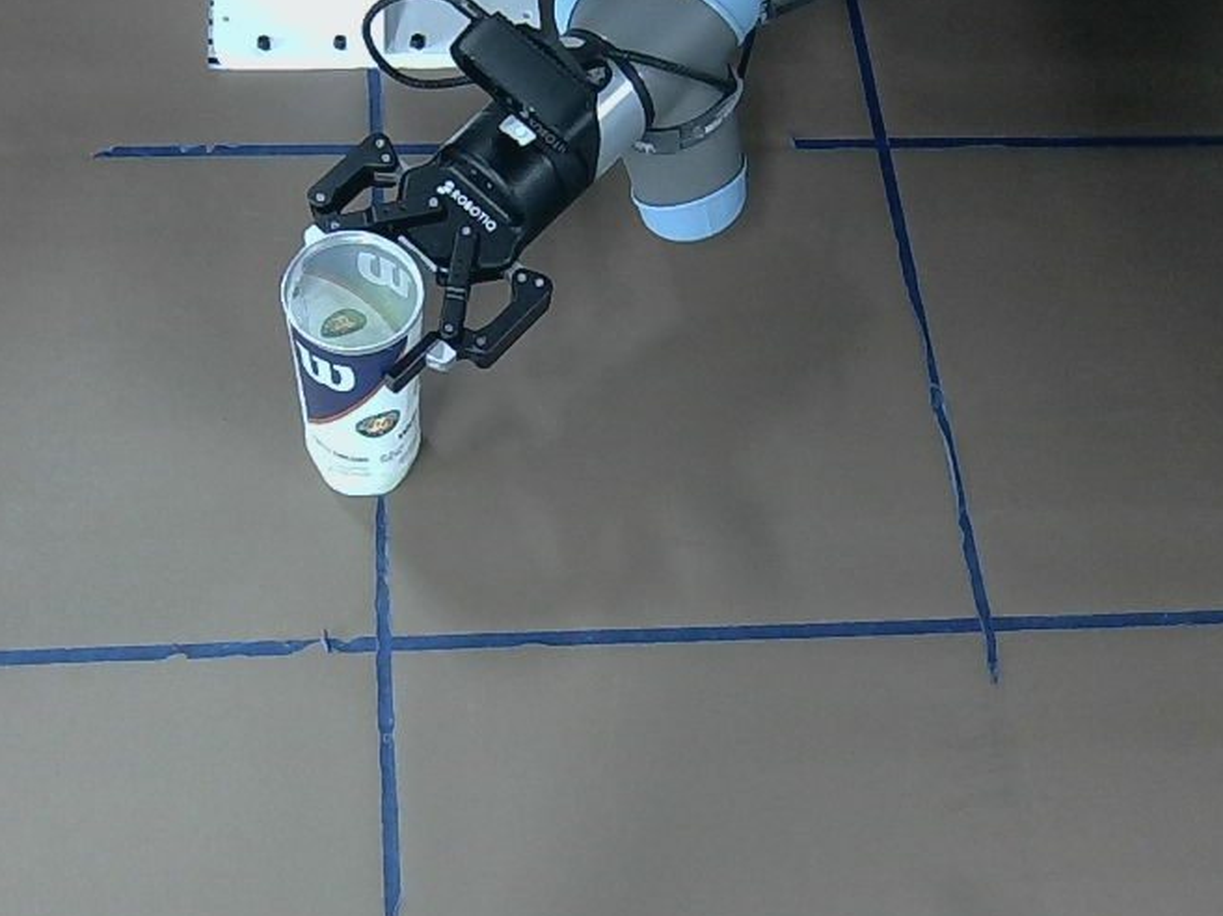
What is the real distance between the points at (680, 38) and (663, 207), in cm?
13.8
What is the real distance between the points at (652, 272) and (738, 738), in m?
0.352
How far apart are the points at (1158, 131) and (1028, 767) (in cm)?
55.0
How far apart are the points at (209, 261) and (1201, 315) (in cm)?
74.4
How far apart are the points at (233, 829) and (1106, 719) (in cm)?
56.4
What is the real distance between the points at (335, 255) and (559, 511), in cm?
24.9
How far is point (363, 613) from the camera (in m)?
0.843
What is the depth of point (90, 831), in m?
0.779
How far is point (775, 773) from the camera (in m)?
0.811
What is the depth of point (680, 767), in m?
0.810
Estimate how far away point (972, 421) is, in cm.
92.1
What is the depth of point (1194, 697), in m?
0.843
